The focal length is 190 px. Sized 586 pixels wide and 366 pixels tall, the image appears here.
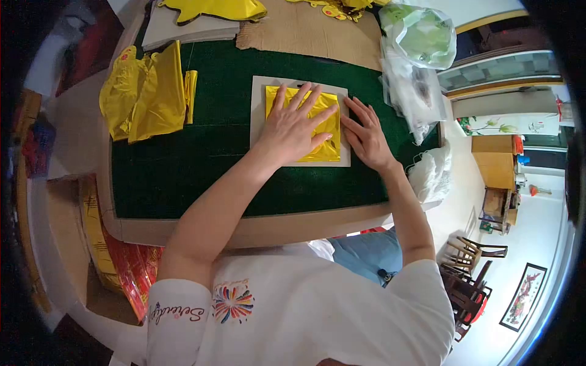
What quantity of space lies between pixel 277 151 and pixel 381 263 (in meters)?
0.573

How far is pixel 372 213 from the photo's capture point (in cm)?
37.9

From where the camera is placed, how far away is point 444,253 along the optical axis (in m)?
2.358

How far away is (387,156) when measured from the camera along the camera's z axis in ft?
1.077

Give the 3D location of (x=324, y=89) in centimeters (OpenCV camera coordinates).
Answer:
(5.9, -18.5, 34.3)

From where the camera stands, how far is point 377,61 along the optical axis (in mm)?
360

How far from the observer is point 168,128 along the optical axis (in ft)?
0.776

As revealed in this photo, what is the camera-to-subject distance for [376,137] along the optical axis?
0.326 meters

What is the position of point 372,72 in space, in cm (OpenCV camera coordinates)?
(18.3, -25.6, 36.1)

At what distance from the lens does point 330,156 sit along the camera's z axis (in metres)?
0.338

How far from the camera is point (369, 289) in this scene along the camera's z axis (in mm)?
234

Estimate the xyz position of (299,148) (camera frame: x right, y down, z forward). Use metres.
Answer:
(0.007, -0.051, 0.296)

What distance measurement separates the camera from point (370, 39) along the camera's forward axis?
1.141 ft
